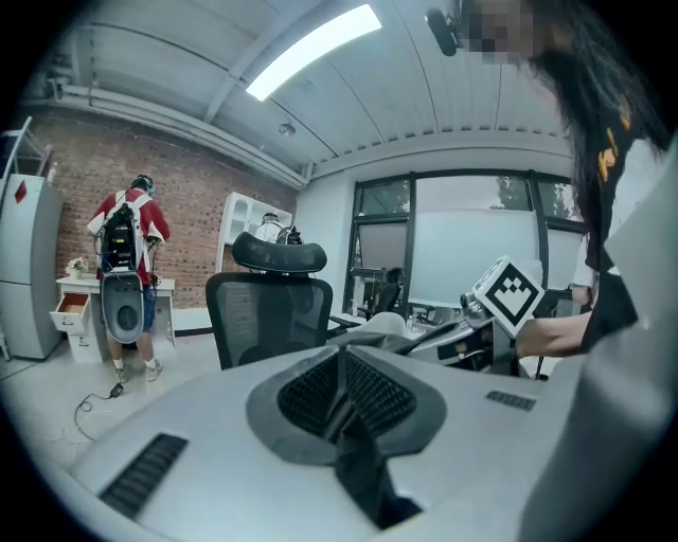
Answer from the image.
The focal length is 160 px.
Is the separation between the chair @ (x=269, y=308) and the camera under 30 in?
Yep

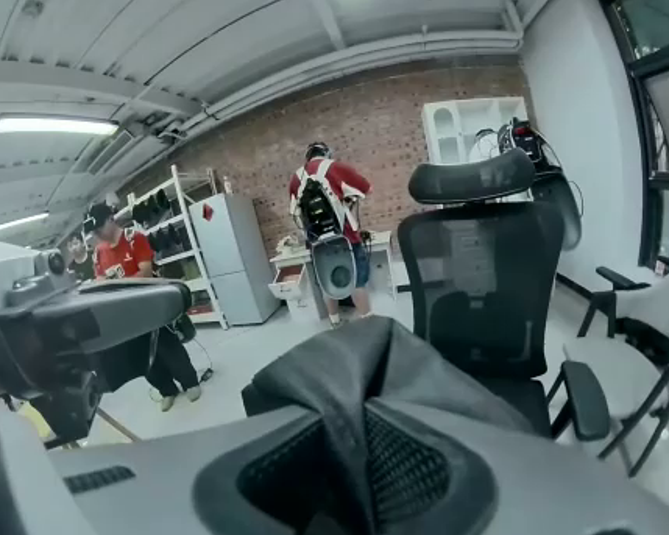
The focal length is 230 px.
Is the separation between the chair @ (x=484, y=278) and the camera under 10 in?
Nope

